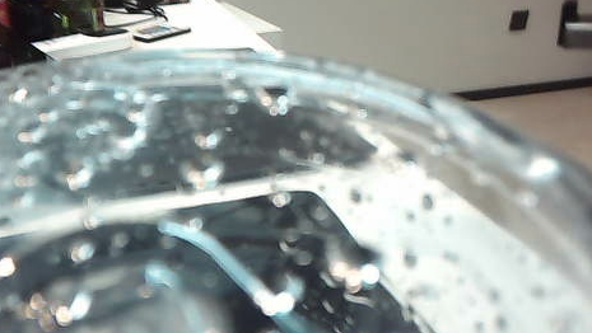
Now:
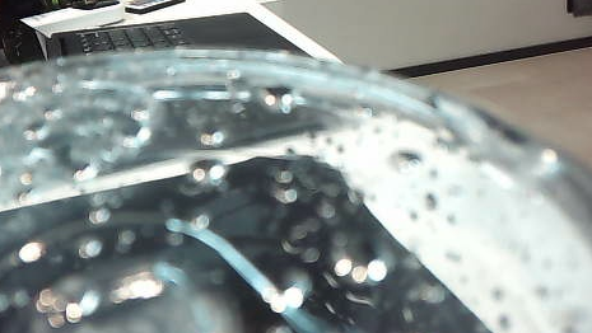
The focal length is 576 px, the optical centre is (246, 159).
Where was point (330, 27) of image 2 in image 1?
[326, 57]
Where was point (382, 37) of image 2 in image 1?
[376, 69]
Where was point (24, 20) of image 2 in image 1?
[36, 45]
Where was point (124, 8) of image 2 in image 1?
[131, 36]
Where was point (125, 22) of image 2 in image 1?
[132, 50]
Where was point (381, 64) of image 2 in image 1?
hidden
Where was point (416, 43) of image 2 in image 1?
[409, 77]
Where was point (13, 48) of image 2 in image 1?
hidden
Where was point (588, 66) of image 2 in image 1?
[576, 108]
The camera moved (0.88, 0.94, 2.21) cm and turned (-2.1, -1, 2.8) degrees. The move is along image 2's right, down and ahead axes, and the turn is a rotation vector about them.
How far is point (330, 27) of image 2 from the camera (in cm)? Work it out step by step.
In image 1: (326, 57)
Lens distortion: small
Without the rotation = (326, 57) rotated by (2.1, 1, -2.8) degrees = (331, 31)
Parallax in y = 31 - 27 = 4 px, too small to triangulate
Depth ≈ 231.8 cm
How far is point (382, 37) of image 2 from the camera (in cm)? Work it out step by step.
In image 1: (376, 69)
Lens distortion: small
Without the rotation = (376, 69) rotated by (2.1, 1, -2.8) degrees = (382, 40)
Parallax in y = 40 - 37 = 3 px, too small to triangulate
Depth ≈ 243.4 cm
